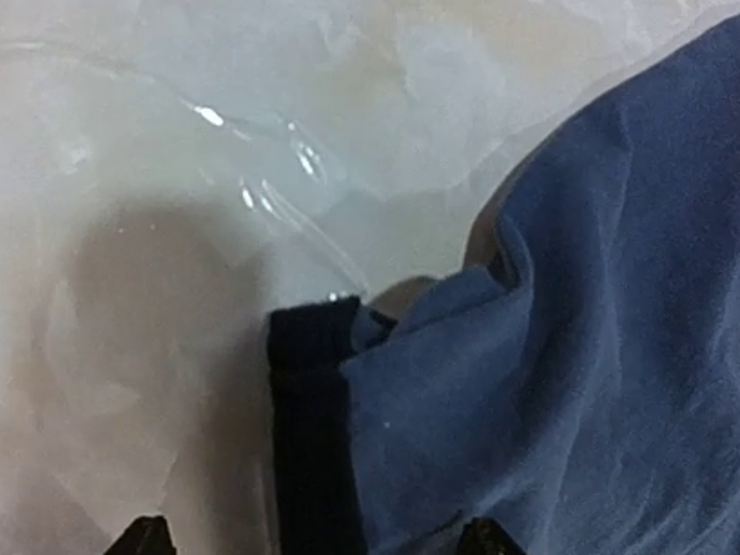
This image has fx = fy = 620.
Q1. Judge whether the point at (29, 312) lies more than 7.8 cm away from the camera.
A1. yep

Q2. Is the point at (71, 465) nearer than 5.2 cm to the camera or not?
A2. nope

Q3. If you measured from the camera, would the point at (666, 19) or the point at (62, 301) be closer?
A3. the point at (62, 301)

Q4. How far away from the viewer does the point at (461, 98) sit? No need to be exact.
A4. 13 cm

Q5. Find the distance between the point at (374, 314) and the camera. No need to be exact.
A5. 12 cm

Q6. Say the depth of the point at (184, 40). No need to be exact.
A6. 11 cm

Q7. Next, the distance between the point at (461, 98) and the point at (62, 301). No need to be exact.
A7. 9 cm

